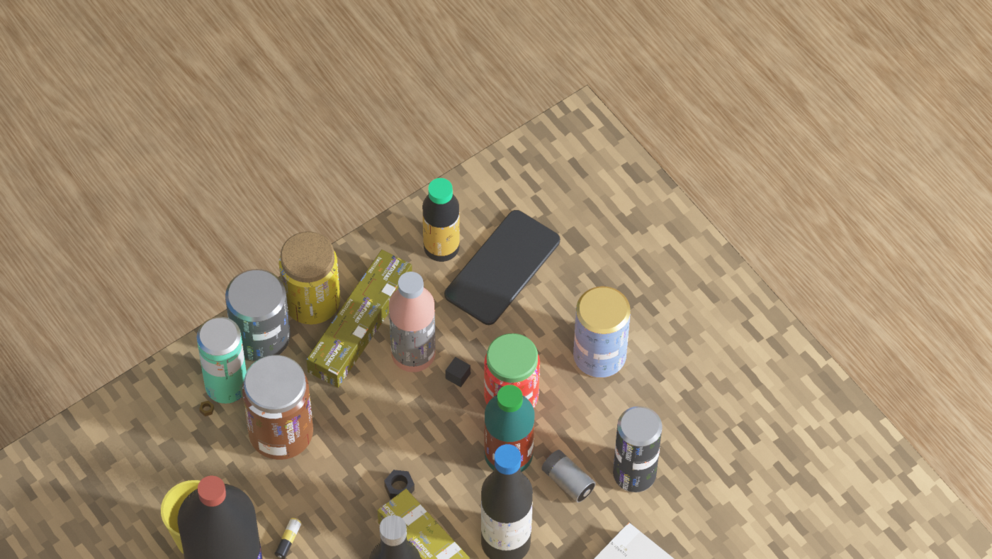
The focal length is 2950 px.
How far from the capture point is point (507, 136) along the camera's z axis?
384.0 cm

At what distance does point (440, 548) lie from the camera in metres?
3.506

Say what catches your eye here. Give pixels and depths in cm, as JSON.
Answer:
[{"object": "can", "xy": [637, 449], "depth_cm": 348.0}, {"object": "box", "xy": [357, 320], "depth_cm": 366.2}]

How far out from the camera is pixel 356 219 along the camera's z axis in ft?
15.887

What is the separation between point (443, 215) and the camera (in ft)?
11.989

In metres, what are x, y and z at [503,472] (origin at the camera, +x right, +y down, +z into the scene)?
(0.008, 0.219, 3.356)

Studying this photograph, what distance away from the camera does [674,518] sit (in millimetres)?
3570

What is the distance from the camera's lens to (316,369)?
11.959ft

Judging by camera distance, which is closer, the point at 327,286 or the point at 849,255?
the point at 327,286

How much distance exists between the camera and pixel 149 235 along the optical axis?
4.825 m

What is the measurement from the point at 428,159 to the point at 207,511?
1.717 metres

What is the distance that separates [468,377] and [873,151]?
57.33 inches

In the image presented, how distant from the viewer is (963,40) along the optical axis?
5.027 m

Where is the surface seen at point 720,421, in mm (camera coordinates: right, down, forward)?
(278, 175, 3636)

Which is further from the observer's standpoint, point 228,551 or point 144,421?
point 144,421

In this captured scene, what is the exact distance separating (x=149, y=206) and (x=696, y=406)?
148.5cm

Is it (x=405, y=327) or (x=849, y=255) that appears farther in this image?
(x=849, y=255)

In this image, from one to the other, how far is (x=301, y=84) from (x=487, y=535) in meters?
1.645
